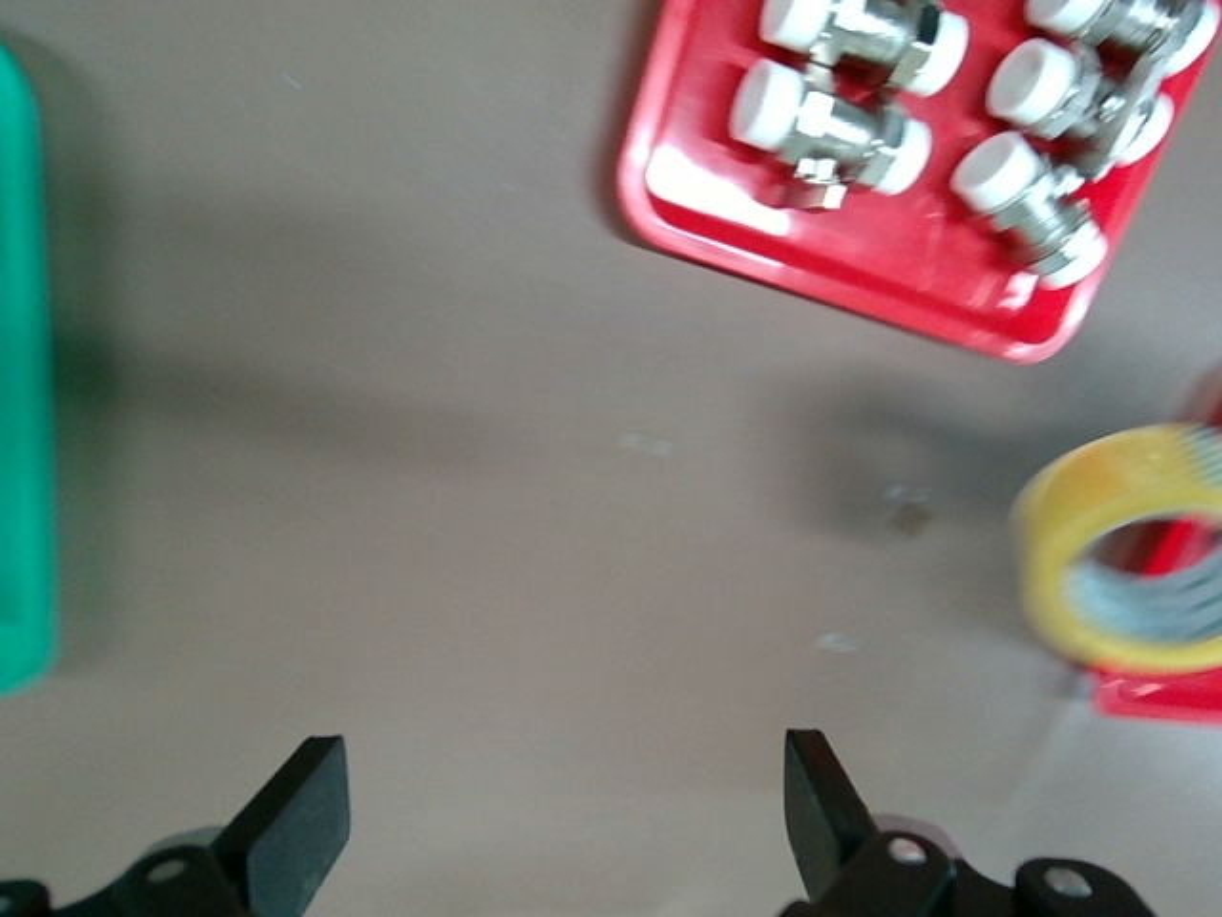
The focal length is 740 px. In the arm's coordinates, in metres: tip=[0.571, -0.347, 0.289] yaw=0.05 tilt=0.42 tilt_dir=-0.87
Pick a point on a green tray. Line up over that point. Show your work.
Green tray: at (27, 425)
Spot straight below the gripper: (461, 373)
Offset right in the picture ≈ -0.206 m
Offset up in the picture ≈ 0.004 m
Picture right, in the arm's axes = (cos(yaw), sin(yaw)) = (cos(0.05), sin(0.05)) = (0.999, 0.050)
Picture up, in the arm's axes = (-sin(yaw), cos(yaw)) = (-0.050, 0.999)
Move = offset right · picture right + offset up · picture up = -0.206 · (0.999, 0.050) + 0.004 · (-0.050, 0.999) = (-0.206, -0.006) m
New position = tip + move = (0.571, -0.347) + (-0.206, -0.006) = (0.365, -0.353) m
Length of the move = √((-0.206)² + (-0.006)²) = 0.206 m
Lined up to begin with (within 0.02 m)? 0.206 ≥ 0.02, so no
